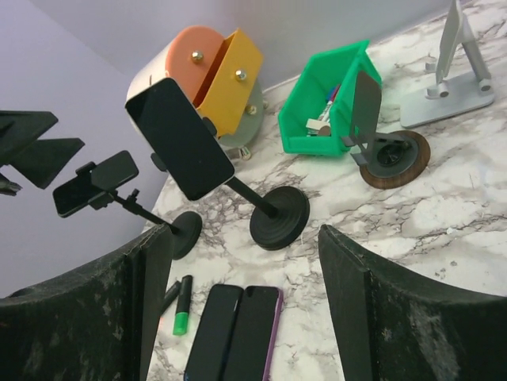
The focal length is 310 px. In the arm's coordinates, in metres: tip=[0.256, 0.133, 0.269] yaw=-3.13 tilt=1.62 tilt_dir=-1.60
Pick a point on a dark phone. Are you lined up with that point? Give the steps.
Dark phone: at (211, 341)
Spot straight below the gripper: (420, 356)
Offset right in the image ≈ -0.272 m
Offset up in the image ≈ 0.069 m
Image right, in the arm's axes = (cos(yaw), sin(yaw)) = (cos(-3.13), sin(-3.13)) = (-1.000, -0.012)
Image up, in the arm's axes = (-sin(yaw), cos(yaw)) = (0.012, -1.000)
Move = offset right * image right + offset up * image up = -0.272 * (-1.000, -0.012) + 0.069 * (0.012, -1.000) = (0.273, -0.066) m
Goal = tip + move = (0.256, 0.133) + (0.273, -0.066) = (0.529, 0.067) m
Distance to move = sqrt(0.273^2 + (-0.066)^2) = 0.281 m
Lined up (within 0.02 m)? 0.281 >= 0.02, so no
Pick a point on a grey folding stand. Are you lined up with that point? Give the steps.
Grey folding stand: at (456, 95)
Spot straight below the gripper: (420, 356)
Offset right in the image ≈ 0.159 m
Offset up in the image ≈ 0.283 m
Image right, in the arm's axes = (cos(yaw), sin(yaw)) = (cos(-3.13), sin(-3.13)) = (-1.000, -0.012)
Image up, in the arm's axes = (-sin(yaw), cos(yaw)) = (0.012, -1.000)
Move = offset right * image right + offset up * image up = 0.159 * (-1.000, -0.012) + 0.283 * (0.012, -1.000) = (-0.156, -0.285) m
Goal = tip + move = (0.256, 0.133) + (-0.156, -0.285) = (0.100, -0.152) m
Distance to move = sqrt((-0.156)^2 + (-0.285)^2) = 0.325 m
Lined up (within 0.02 m)? 0.325 >= 0.02, so no
